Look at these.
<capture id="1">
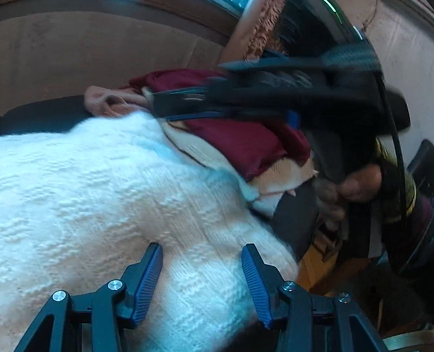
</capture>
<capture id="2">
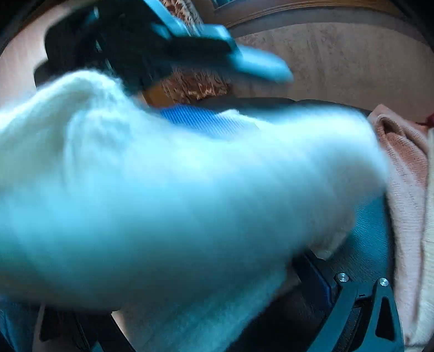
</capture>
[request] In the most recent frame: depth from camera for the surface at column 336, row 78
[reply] roughly 15.9 in
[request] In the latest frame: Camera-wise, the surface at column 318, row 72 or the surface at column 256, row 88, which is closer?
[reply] the surface at column 318, row 72
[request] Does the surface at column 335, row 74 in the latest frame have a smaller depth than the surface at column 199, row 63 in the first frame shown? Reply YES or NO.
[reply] YES
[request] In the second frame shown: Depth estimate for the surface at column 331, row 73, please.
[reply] roughly 15.8 in
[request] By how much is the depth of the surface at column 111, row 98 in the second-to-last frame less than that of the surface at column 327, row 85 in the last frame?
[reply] 3.8 in
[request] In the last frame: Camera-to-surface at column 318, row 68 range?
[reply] roughly 17.2 in
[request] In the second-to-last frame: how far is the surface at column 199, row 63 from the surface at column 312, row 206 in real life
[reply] roughly 31.5 in
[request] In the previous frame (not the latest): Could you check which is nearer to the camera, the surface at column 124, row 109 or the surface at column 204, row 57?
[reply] the surface at column 124, row 109
